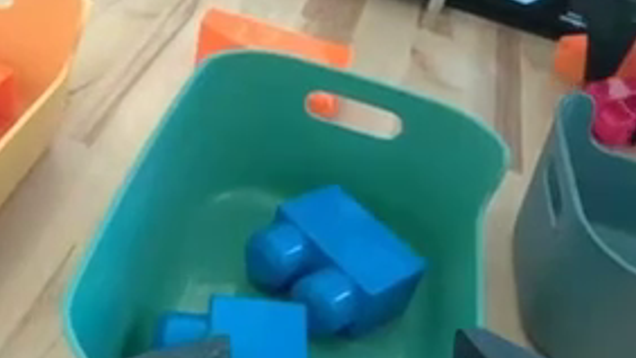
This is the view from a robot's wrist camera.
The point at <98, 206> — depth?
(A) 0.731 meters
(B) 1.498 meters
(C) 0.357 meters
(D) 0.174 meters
(C) 0.357 meters
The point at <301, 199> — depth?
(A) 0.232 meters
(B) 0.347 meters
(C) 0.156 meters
(B) 0.347 meters
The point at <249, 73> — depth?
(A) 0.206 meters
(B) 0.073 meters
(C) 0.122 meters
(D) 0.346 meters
(D) 0.346 meters
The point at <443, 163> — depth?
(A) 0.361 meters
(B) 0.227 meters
(A) 0.361 meters
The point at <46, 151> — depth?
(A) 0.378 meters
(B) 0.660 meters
(A) 0.378 meters
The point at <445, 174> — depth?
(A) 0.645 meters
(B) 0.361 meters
(B) 0.361 meters
